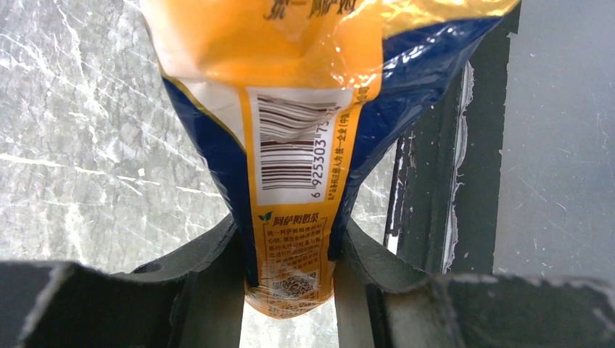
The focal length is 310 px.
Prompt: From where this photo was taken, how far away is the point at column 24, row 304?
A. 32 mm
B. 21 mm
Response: A

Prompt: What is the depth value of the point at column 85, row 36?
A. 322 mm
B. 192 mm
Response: A

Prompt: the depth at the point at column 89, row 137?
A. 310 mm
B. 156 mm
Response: A

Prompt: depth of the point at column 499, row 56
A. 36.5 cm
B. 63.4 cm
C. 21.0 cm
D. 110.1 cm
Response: A

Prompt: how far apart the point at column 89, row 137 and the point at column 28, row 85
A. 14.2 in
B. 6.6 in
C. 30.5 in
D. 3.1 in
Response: D

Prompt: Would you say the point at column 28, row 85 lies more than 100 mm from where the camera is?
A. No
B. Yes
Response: B

